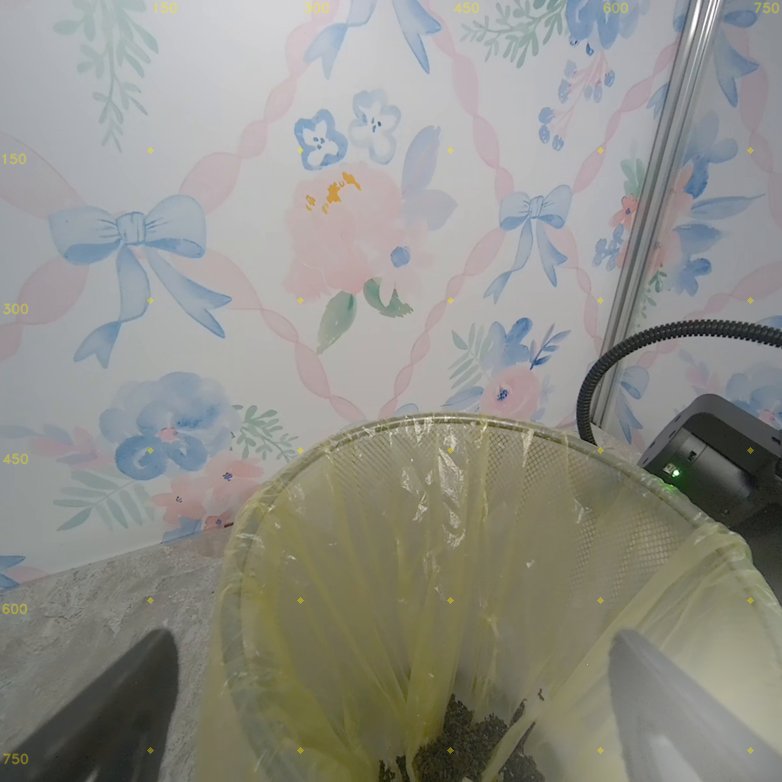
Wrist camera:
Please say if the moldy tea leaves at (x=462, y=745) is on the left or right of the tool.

right

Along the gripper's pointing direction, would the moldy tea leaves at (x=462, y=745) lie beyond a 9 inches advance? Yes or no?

no

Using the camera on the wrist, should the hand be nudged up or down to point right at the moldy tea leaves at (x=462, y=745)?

down

